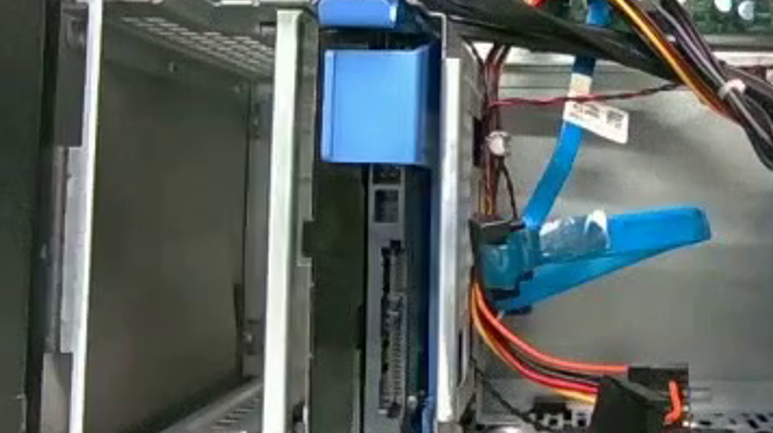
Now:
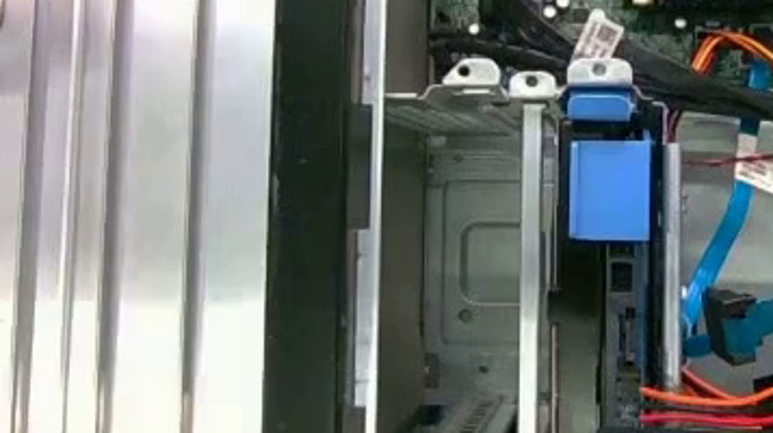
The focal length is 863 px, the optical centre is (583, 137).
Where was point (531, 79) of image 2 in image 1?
out of view
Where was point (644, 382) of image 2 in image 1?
[413, 325]
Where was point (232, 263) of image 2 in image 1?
hidden
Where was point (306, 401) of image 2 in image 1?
out of view
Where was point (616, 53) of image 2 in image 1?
out of view
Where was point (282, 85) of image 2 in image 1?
out of view
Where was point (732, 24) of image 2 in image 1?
out of view
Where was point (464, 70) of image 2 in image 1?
out of view
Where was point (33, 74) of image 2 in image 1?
out of view
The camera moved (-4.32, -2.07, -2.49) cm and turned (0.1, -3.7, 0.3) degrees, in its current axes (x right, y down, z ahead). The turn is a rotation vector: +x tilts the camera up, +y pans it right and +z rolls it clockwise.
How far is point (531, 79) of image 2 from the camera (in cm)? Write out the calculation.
Same point in image 1: out of view, so can't triangulate
Depth by eye: about 23.1 cm
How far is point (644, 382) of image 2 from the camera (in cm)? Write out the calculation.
Same point in image 1: (413, 325)
Lens distortion: small
Corrected for the turn = (413, 325) rotated by (-0.1, 3.7, -0.3) degrees = (471, 325)
Parallax in x = 471 - 644 = -173 px
Pixels from centre = 471 - 583 = -112 px
Depth = (focal length * move right - pixels from centre * move ahead) / parallax = (863 * (-4.32) - (-112) * (-2.49)) / (-173) = (-3728.16 - 278.88) / (-173) = -4007.04 / (-173) = 23.2 cm
